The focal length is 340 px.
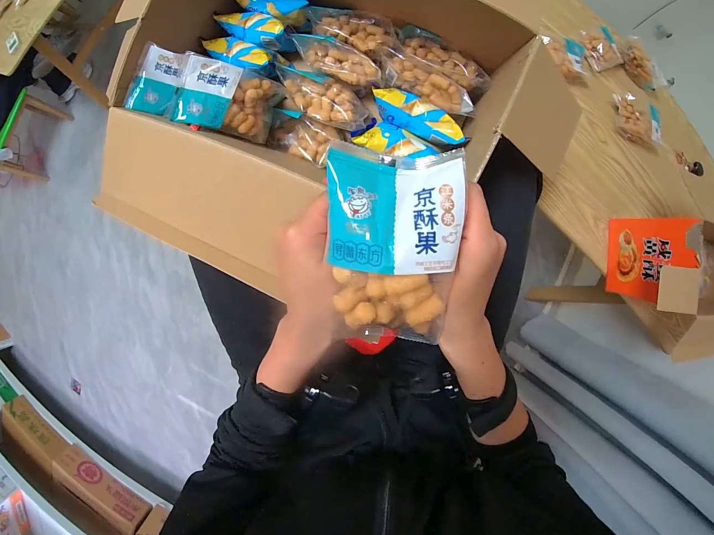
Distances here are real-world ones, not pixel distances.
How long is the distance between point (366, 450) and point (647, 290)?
0.50 meters

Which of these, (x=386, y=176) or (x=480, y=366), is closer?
(x=386, y=176)

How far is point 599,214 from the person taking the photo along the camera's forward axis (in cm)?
49.1

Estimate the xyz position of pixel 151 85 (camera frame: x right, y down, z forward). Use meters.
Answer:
(-0.242, -0.227, 0.310)

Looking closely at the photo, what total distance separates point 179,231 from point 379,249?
25.5 cm

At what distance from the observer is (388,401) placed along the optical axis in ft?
1.06

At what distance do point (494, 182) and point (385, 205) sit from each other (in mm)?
184

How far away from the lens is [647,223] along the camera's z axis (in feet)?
1.29

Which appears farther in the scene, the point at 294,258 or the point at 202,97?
the point at 202,97

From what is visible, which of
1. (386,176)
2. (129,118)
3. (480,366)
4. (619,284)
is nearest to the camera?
(386,176)

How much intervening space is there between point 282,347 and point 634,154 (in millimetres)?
721

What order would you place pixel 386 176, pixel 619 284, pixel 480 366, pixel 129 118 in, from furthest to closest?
pixel 619 284
pixel 129 118
pixel 480 366
pixel 386 176

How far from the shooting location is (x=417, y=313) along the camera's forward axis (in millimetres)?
211

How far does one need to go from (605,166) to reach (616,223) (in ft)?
0.36

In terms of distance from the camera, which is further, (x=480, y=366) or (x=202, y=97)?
(x=202, y=97)

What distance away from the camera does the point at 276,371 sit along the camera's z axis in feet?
0.79

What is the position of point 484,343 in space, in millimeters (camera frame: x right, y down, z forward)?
(96, 55, 237)

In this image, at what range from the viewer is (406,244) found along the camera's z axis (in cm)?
18.3

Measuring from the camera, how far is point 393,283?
197 mm

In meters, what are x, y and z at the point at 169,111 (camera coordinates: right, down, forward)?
(-0.215, -0.188, 0.321)

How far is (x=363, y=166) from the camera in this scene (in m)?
0.19

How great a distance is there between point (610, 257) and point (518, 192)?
1.026ft

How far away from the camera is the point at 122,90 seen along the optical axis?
28.6 cm
